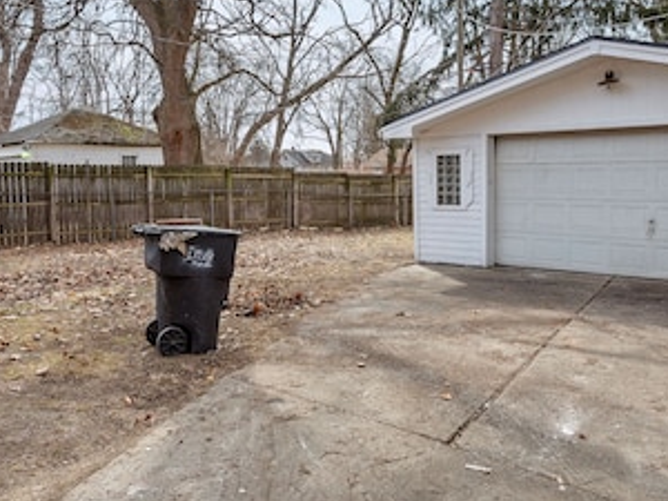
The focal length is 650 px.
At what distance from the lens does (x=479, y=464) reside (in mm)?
3131

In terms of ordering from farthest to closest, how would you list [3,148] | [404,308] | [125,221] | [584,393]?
[3,148]
[125,221]
[404,308]
[584,393]

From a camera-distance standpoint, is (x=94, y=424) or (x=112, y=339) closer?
(x=94, y=424)

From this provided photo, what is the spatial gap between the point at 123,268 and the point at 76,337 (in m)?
4.13

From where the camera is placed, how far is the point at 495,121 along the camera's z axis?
899cm

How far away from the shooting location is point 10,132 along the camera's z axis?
90.7 ft

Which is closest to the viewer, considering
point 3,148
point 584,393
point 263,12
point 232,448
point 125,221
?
point 232,448

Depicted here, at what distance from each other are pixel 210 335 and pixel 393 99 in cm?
1663

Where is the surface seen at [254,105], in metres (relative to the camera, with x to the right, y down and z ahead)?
(-3.88, -7.06, 31.21)

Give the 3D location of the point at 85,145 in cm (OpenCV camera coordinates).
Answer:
(-979, -414, 2520)

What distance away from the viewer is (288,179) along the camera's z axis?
631 inches

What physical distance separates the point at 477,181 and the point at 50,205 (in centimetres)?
793

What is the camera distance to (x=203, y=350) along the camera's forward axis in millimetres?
4865

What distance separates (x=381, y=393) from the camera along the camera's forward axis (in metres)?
4.11

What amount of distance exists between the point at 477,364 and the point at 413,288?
3.14 metres

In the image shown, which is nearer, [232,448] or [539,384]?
[232,448]

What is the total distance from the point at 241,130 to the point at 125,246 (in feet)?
75.2

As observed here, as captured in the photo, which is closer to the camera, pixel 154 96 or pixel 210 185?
pixel 210 185

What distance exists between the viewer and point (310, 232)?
617 inches

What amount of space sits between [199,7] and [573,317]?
12.6 metres

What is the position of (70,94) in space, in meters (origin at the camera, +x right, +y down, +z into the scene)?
(-11.03, -6.52, 26.65)

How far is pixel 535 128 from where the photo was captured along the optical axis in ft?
28.4

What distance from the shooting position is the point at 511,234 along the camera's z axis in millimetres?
9262
